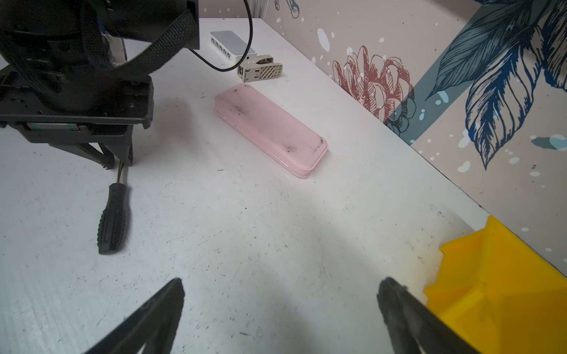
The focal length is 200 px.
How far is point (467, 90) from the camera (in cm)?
41.3
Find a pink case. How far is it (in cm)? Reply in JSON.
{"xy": [294, 145], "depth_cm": 32.2}
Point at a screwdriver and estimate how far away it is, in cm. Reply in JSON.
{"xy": [111, 226], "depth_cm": 20.2}
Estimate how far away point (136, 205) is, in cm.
23.4
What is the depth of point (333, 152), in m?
0.387
